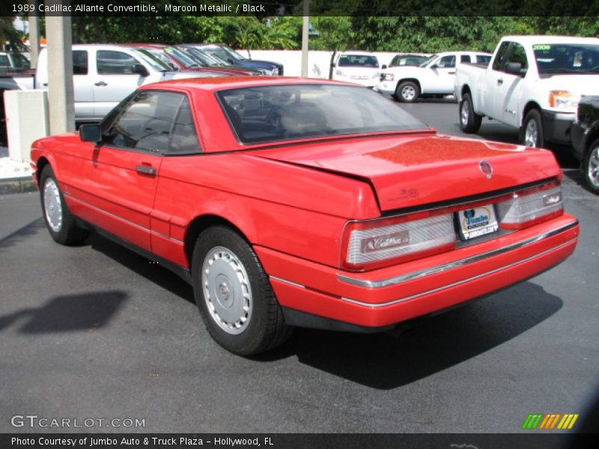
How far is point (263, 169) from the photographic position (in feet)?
11.3

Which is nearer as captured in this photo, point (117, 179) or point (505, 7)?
point (117, 179)

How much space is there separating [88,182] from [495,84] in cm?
845

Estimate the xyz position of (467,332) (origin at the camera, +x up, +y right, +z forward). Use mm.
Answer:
(-685, 1065, 4094)

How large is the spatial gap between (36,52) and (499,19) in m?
24.9

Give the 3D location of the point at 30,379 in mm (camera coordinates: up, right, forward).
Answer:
(-843, -1461, 3508)

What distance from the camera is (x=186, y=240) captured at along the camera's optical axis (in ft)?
13.0

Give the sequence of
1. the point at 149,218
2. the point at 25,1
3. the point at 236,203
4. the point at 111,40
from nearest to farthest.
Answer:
the point at 236,203
the point at 149,218
the point at 25,1
the point at 111,40

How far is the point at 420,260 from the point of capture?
3.15 m

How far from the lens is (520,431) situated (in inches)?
118

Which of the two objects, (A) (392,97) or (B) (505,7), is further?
(B) (505,7)

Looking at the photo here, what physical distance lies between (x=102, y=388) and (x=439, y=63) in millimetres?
21510

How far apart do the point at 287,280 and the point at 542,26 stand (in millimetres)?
36249

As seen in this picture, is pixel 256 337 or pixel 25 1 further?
pixel 25 1

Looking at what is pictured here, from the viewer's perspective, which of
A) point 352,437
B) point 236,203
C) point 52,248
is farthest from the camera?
point 52,248

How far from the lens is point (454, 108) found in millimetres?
20000

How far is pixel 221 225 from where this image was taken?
368 centimetres

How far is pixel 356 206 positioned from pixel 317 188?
259mm

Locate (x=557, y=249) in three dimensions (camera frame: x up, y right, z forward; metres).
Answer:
(-0.15, 1.52, 3.80)

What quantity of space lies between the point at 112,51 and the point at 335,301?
11781 millimetres

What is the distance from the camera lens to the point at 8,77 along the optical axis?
12445 mm

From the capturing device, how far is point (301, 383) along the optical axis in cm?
347

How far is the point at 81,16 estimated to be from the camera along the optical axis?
26.8 meters
